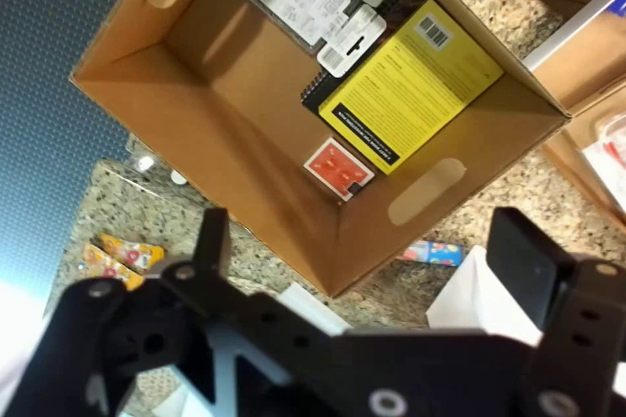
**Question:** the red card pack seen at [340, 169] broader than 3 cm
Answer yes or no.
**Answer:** Yes

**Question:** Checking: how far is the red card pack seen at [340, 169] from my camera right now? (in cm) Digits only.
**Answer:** 74.7

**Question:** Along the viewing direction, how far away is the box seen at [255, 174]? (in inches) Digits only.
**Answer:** 25.7

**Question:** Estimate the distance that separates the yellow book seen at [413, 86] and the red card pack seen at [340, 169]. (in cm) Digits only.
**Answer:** 16.9

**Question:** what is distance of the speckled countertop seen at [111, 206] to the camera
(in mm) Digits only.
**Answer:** 742

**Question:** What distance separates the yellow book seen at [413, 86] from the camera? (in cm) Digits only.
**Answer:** 65.3

